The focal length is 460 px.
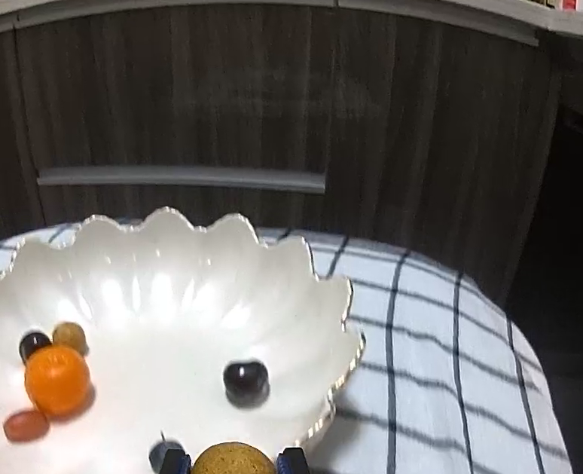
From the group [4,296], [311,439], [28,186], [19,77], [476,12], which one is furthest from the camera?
[28,186]

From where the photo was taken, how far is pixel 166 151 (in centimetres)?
83.9

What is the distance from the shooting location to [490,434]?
0.883 ft

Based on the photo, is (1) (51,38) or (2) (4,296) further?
(1) (51,38)

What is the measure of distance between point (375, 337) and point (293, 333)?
0.080 metres

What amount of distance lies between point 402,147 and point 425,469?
648 millimetres

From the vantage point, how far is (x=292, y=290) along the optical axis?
1.108ft

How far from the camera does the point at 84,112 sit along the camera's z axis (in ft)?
2.640

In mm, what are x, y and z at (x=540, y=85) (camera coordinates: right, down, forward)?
(449, -294, 727)

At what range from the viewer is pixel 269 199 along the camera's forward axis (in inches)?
34.26

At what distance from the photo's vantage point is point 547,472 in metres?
0.239

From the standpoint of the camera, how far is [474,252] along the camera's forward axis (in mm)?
887

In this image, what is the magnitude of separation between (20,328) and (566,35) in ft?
2.826

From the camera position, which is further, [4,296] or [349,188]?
[349,188]

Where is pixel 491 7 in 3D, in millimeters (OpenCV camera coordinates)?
(336, -396, 659)

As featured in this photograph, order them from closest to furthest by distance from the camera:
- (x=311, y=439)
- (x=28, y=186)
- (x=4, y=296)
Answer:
(x=311, y=439), (x=4, y=296), (x=28, y=186)

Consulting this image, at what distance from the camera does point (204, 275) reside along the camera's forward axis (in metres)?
0.376

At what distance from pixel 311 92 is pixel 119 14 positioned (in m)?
0.362

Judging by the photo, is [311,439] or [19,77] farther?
[19,77]

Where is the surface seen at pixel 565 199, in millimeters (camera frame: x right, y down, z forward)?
(456, -86, 681)

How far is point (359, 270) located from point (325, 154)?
42.1 centimetres

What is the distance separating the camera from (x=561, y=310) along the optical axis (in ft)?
2.197

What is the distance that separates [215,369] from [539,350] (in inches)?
25.74
